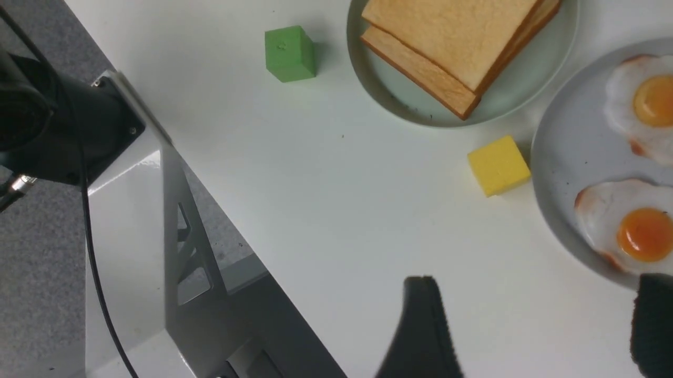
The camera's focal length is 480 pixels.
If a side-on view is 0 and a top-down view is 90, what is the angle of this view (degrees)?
70
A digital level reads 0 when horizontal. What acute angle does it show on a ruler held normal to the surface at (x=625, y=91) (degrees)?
83
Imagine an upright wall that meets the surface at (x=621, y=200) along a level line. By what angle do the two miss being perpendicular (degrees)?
2
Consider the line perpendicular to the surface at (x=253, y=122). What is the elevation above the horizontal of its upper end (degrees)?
90
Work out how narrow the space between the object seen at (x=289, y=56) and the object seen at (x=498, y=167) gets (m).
0.162
